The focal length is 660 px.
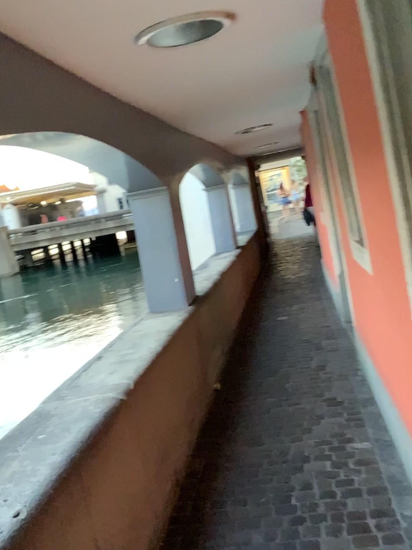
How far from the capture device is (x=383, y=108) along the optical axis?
2.02 meters

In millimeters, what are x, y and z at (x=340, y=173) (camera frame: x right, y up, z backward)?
(877, 663, -4352)

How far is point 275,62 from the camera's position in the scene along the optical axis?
11.4ft

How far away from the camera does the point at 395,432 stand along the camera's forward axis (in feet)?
10.9

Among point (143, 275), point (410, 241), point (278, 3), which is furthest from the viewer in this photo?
point (143, 275)

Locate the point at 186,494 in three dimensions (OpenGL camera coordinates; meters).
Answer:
(-0.09, -1.05, -3.13)

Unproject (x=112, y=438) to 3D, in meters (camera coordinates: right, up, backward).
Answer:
(-0.34, -0.60, -2.40)

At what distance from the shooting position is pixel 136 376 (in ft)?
9.73

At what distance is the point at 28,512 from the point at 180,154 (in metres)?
3.48

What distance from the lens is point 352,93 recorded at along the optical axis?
2536 mm

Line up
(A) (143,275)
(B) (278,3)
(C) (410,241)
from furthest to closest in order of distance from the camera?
(A) (143,275)
(B) (278,3)
(C) (410,241)

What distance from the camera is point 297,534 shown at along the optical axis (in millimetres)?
2613

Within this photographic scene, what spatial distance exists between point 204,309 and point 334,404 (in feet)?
4.03

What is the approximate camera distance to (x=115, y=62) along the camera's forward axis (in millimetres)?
2761

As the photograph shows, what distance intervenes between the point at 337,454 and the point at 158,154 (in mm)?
2113

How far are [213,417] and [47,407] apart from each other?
1.72 meters

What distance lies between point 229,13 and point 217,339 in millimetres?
2900

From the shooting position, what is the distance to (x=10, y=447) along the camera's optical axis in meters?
2.23

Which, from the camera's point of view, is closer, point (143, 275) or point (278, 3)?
point (278, 3)

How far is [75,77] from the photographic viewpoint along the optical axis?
9.11 feet

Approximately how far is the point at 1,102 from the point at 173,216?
8.79 ft

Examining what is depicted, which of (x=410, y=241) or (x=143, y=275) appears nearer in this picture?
(x=410, y=241)

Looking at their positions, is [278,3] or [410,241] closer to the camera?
[410,241]
